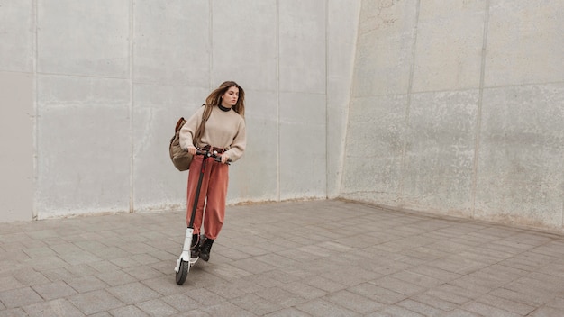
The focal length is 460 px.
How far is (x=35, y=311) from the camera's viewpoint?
3.23 meters

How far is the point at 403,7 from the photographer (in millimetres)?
8625

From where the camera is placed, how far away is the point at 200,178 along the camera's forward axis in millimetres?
4094

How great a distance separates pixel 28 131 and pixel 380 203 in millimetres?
5891

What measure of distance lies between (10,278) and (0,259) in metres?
0.71

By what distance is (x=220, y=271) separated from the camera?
434cm

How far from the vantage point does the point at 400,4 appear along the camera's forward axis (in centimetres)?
867

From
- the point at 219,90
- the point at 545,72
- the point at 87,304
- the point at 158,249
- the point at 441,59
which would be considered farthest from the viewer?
the point at 441,59

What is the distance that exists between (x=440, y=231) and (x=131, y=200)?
4.55m

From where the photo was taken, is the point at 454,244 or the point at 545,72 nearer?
the point at 454,244

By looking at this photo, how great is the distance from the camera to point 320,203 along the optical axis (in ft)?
28.6

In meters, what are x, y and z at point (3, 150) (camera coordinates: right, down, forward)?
(-3.59, -0.10, 5.95)

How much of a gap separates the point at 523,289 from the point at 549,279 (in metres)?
0.52

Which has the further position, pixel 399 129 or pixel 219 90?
pixel 399 129

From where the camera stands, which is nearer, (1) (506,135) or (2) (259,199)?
(1) (506,135)

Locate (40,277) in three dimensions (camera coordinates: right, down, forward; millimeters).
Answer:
(-2065, 1019, 3943)

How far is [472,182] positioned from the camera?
292 inches

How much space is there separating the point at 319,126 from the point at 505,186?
11.5 feet

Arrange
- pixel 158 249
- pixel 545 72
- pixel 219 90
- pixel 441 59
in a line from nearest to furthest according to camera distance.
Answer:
1. pixel 219 90
2. pixel 158 249
3. pixel 545 72
4. pixel 441 59

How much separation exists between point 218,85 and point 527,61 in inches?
190

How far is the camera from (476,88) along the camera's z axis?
24.6 feet

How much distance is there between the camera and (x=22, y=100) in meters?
6.09

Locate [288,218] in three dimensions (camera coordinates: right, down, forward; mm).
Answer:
(105, 927, 7145)
